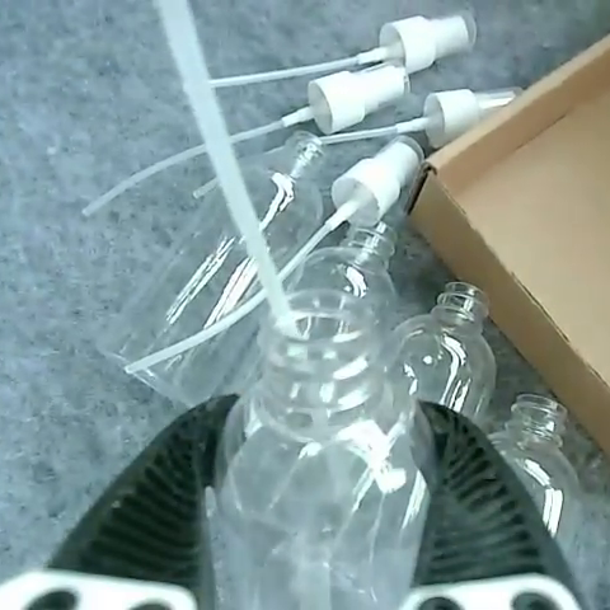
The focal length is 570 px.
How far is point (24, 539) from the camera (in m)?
0.20
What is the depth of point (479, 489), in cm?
9.7
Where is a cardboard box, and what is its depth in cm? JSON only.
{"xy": [583, 203], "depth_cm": 25.2}
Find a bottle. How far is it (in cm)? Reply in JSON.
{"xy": [323, 469], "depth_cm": 10.9}
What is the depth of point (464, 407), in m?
0.20
